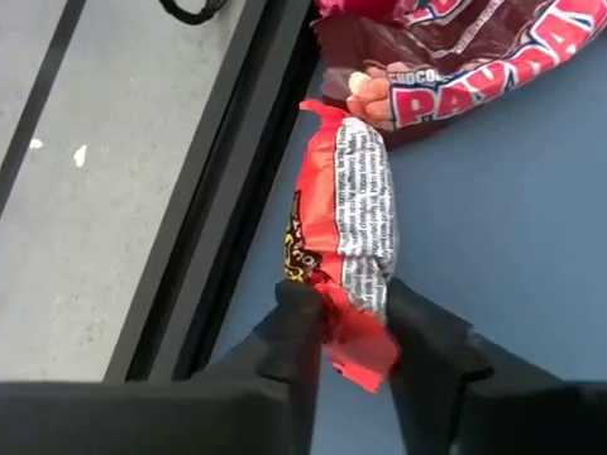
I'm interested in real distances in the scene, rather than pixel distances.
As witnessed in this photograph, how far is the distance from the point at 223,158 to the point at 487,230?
2.89 inches

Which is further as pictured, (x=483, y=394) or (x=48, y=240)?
(x=48, y=240)

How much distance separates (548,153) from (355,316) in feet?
0.223

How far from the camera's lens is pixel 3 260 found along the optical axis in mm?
1218

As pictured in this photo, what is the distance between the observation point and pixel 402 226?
113mm

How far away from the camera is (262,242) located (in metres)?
0.122

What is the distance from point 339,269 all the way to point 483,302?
4.3cm

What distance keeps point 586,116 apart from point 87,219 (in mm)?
1254

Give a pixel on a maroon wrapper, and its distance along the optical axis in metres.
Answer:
(477, 52), 0.094 metres

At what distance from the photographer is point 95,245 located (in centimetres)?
114.2

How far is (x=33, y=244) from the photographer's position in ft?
3.929

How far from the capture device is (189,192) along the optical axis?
4.38 inches

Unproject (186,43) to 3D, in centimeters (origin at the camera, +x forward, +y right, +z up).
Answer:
(115.7, -32.6, 51.5)

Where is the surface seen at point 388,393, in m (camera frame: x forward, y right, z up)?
(0.108, 0.023, -0.044)

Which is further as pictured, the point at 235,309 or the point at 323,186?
the point at 235,309

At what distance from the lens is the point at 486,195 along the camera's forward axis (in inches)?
4.26

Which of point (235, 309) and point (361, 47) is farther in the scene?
point (235, 309)

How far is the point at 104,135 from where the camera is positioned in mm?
1185
